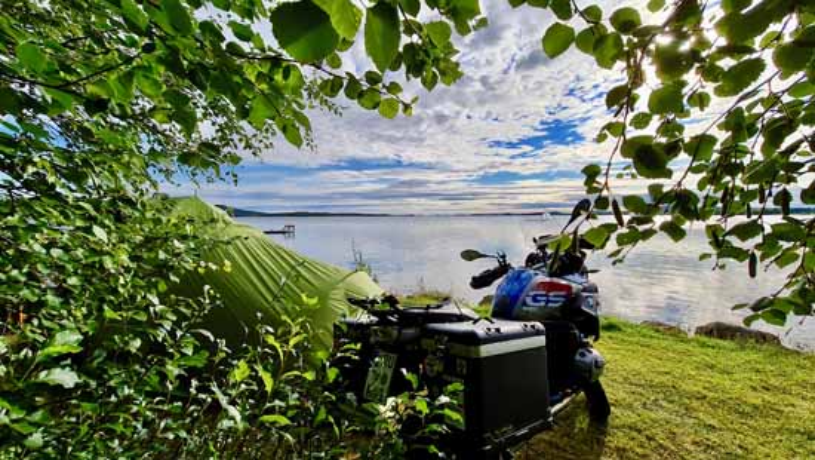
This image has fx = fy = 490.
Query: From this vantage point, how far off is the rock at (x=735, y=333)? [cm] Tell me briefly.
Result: It's about 485 cm away.
